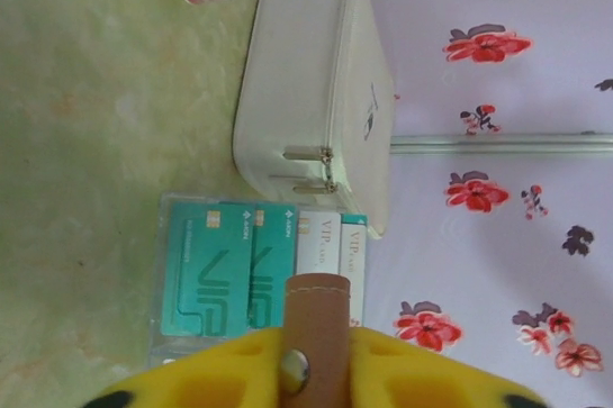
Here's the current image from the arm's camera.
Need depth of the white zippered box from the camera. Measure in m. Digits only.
0.352
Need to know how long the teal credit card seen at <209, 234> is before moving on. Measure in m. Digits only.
0.085
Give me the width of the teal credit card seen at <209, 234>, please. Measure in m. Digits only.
0.054
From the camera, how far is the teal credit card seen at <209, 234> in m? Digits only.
0.290
